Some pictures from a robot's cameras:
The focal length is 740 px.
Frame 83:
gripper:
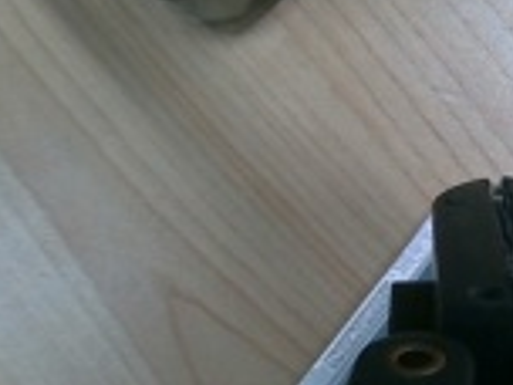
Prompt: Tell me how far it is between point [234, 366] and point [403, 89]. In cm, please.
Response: about 7.1 centimetres

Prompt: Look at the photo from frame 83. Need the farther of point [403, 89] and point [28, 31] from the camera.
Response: point [28, 31]

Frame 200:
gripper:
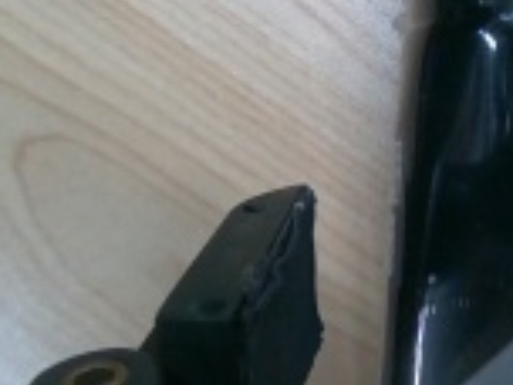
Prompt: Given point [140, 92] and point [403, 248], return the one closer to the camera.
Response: point [403, 248]

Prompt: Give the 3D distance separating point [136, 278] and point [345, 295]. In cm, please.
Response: about 4.1 centimetres

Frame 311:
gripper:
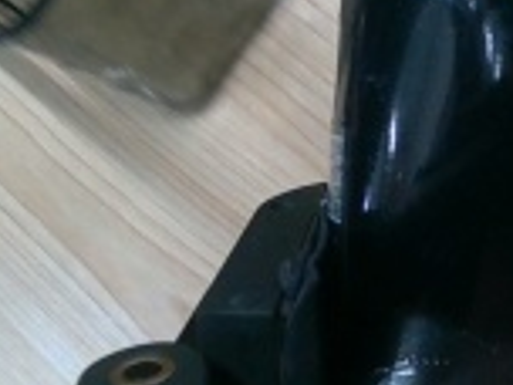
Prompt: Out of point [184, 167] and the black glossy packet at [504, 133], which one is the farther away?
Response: point [184, 167]

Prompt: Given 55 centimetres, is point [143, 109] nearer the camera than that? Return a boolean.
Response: true

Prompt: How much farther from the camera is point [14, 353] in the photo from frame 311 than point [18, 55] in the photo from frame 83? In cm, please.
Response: 6.3 centimetres

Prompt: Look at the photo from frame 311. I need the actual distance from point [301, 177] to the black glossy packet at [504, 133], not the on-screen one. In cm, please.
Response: about 14.2 centimetres

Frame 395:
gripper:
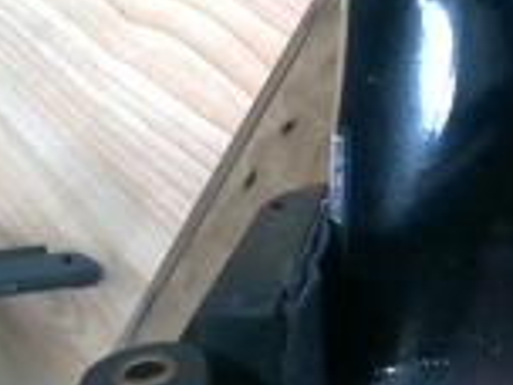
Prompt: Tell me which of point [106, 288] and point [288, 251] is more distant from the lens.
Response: point [106, 288]

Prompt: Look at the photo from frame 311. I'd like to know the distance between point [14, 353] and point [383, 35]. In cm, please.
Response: about 19.8 centimetres

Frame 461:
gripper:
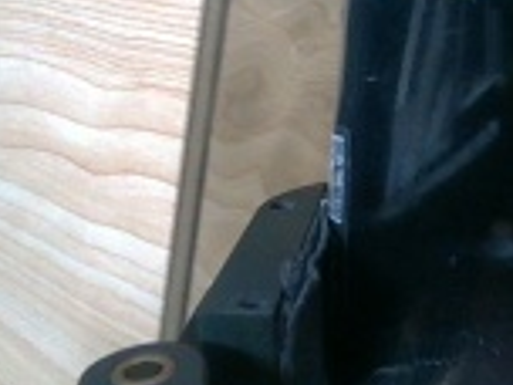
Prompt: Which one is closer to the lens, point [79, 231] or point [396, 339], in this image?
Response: point [396, 339]

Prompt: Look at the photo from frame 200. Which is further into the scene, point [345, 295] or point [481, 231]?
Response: point [345, 295]

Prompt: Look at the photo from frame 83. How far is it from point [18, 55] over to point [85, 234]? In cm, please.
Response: about 4.3 centimetres

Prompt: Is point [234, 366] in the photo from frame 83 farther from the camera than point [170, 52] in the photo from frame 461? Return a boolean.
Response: false

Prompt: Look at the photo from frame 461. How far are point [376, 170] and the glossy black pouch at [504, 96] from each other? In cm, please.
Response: about 1.6 centimetres

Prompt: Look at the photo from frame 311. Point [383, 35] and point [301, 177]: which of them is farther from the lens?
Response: point [301, 177]

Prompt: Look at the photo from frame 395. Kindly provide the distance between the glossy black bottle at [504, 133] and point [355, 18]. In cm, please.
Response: about 2.2 centimetres

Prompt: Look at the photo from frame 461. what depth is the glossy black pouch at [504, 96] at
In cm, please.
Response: about 7.2 centimetres

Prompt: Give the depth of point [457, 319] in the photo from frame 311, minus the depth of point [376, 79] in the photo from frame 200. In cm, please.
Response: -7.0 centimetres

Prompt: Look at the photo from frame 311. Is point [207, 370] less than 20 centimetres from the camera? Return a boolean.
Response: true

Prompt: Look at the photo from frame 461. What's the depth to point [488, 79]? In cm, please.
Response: about 7.3 centimetres

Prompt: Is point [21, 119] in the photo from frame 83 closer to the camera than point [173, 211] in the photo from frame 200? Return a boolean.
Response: false

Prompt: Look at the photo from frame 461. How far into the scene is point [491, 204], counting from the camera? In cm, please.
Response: about 7.4 centimetres

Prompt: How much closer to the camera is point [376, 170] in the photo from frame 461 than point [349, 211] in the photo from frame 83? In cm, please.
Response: 7.9 centimetres

